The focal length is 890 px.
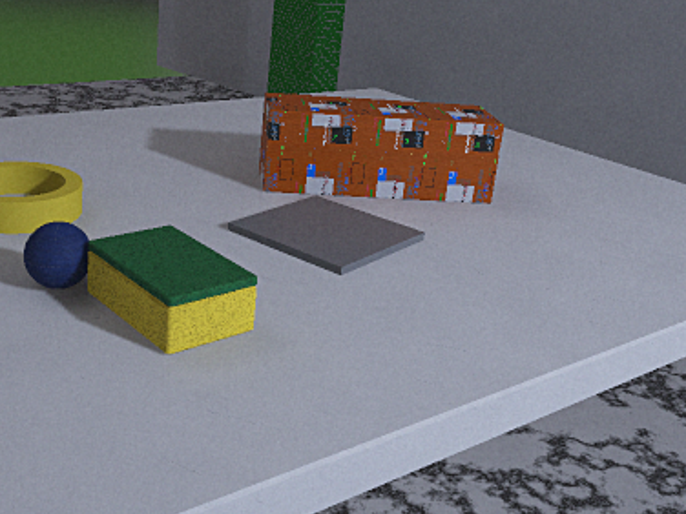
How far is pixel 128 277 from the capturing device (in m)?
0.507

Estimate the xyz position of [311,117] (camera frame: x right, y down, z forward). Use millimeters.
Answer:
(-28, -120, 755)

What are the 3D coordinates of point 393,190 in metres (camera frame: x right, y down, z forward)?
(0.044, -0.059, 0.792)

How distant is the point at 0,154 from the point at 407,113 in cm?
37.6

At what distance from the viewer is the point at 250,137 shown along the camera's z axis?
36.99 inches

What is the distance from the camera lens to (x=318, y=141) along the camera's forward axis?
76.4 cm

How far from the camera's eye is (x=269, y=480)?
0.403 metres

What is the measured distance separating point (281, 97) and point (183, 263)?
0.316 m

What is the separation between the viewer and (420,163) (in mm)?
785

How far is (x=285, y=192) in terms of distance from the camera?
778mm

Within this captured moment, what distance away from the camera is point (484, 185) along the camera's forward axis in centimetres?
80.2

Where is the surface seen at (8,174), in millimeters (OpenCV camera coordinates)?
(-270, -67, 694)

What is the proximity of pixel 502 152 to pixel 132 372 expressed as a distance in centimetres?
61.7

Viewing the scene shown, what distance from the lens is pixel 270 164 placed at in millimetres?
766

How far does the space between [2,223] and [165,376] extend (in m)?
0.229

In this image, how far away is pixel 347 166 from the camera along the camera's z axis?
77.7 centimetres
